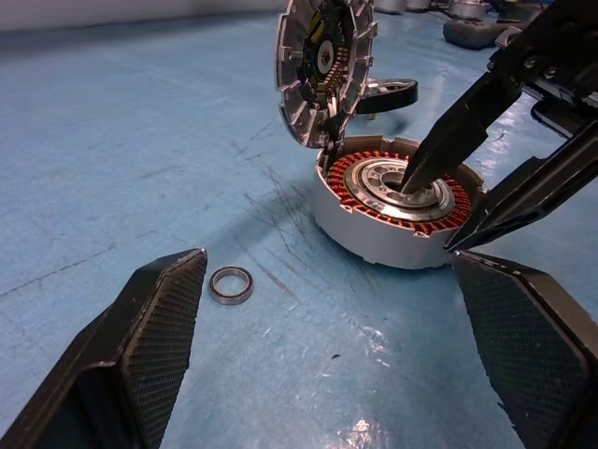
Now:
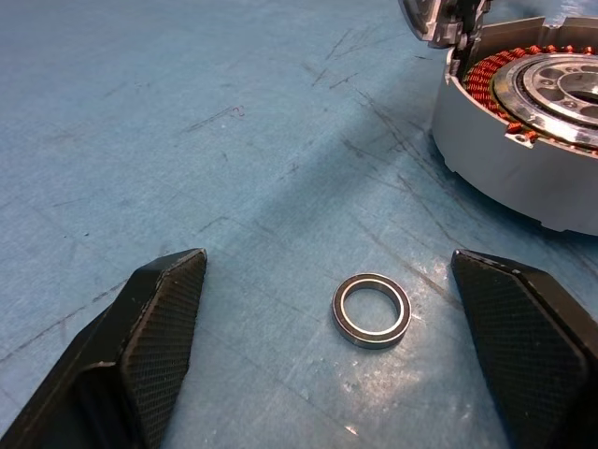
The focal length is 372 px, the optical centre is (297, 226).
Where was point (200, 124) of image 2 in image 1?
[152, 175]
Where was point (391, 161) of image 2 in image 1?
[270, 208]
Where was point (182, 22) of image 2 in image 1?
[154, 102]
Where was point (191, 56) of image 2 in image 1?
[155, 128]
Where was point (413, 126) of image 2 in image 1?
[292, 188]
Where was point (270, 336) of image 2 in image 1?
hidden
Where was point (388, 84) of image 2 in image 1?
[288, 161]
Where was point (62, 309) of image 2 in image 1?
[40, 274]
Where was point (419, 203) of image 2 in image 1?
[281, 234]
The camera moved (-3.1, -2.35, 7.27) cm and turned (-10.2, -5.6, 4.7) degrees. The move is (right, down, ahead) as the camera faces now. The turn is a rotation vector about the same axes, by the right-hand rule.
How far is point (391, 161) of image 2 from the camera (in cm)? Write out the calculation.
In image 1: (270, 208)
Lens distortion: small
Corrected for the turn = (270, 208) rotated by (10.2, 5.6, -4.7) degrees = (302, 141)
Shift in x = 302 − 391 = -89 px
Pixels from centre = 302 − 297 = 5 px
Depth = (focal length × move right − pixels from centre × move ahead) / shift = (372 × (-3.1) − 5 × 7.27) / (-89) = (-1153.2 − 36.35) / (-89) = -1189.55 / (-89) = 13.4 cm
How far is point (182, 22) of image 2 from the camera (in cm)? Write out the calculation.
In image 1: (154, 102)
Lens distortion: small
Corrected for the turn = (154, 102) rotated by (10.2, 5.6, -4.7) degrees = (173, 41)
Shift in y = 41 − 22 = 19 px
Pixels from centre = 41 − 226 = -185 px
Depth = (focal length × move down − pixels from centre × move ahead) / shift = (372 × (-2.35) − (-185) × 7.27) / 19 = (-874.2 − (-1344.95)) / 19 = 470.75 / 19 = 24.8 cm
